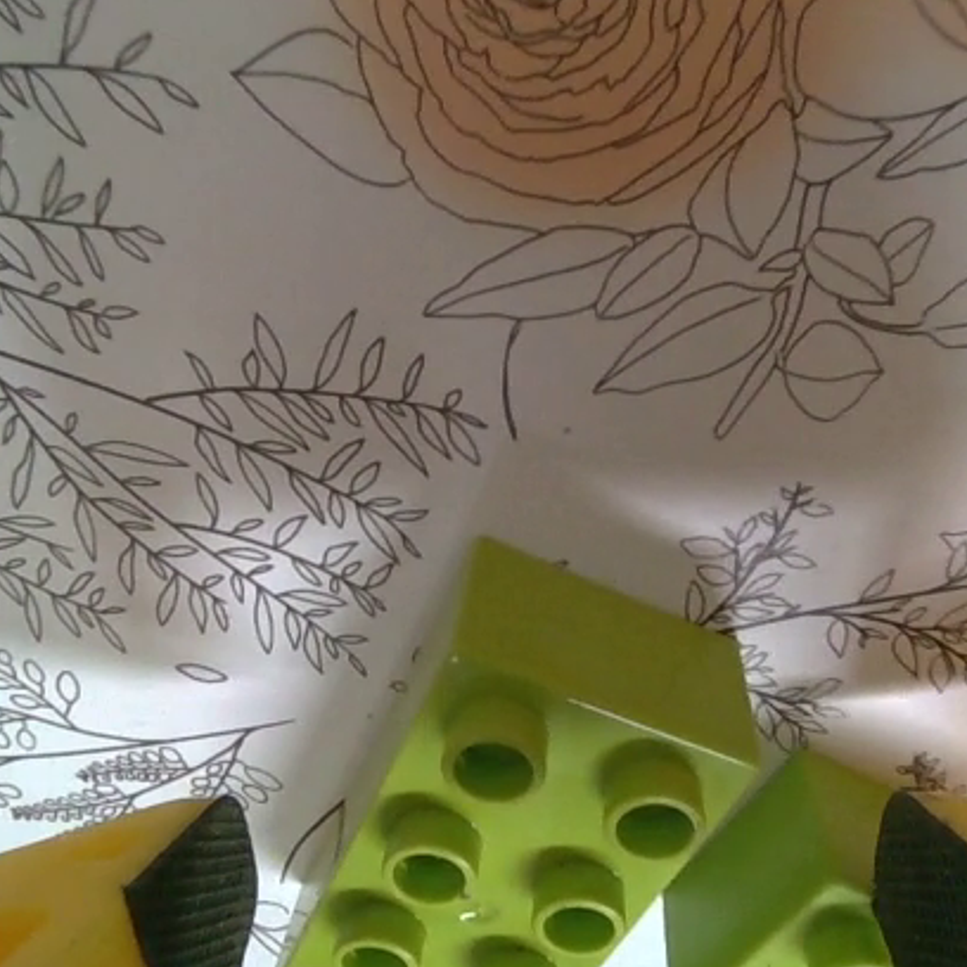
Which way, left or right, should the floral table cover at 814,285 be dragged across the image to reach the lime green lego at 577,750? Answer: Left
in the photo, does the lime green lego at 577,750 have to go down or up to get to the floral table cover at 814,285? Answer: Up
